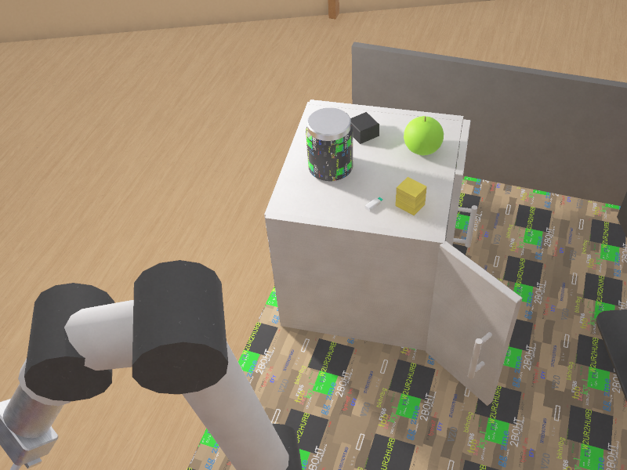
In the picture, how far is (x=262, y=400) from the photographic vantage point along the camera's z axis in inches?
51.45

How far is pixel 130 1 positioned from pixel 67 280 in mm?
1679

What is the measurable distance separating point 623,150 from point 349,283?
2.751 ft

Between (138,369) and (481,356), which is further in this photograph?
(481,356)

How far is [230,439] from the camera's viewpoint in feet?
2.817

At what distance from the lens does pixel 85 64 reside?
3.516 metres

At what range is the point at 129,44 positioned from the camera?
11.879ft

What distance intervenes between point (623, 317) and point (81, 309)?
3.440 ft

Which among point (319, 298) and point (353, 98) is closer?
point (319, 298)

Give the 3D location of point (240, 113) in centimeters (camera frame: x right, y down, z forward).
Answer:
(-33.4, -55.6, 319.6)

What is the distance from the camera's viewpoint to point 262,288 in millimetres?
2516

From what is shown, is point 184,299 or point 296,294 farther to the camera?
point 296,294

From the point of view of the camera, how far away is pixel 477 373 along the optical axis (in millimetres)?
1240

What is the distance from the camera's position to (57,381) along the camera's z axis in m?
0.799

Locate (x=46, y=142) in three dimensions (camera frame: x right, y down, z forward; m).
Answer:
(-1.188, -0.410, 3.120)

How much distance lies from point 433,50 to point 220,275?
1665 millimetres

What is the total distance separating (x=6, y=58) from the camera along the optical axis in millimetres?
3588
